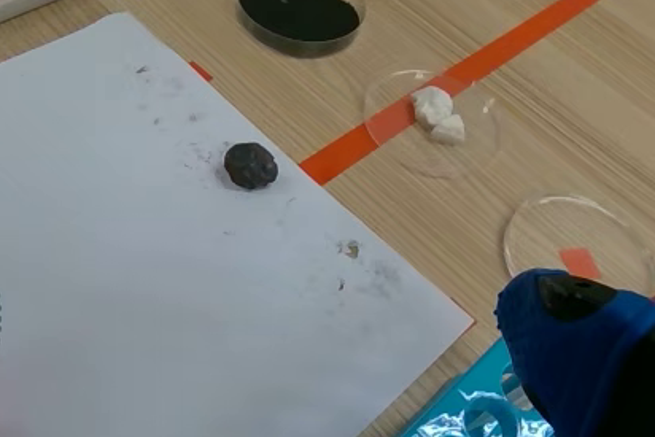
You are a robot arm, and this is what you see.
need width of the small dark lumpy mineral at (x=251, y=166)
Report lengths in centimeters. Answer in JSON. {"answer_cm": 2.8}
